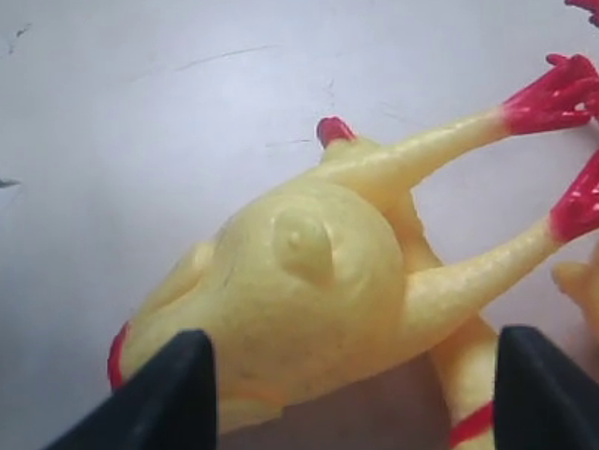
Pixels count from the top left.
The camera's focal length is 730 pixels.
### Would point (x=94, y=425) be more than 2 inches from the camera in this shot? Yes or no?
yes

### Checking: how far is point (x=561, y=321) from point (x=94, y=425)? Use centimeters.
29.4 centimeters

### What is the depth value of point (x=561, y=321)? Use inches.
13.6 inches

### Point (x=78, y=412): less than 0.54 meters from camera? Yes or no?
yes

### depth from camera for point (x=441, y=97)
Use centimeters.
41.3 centimeters

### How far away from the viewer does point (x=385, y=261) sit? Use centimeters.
27.3 centimeters

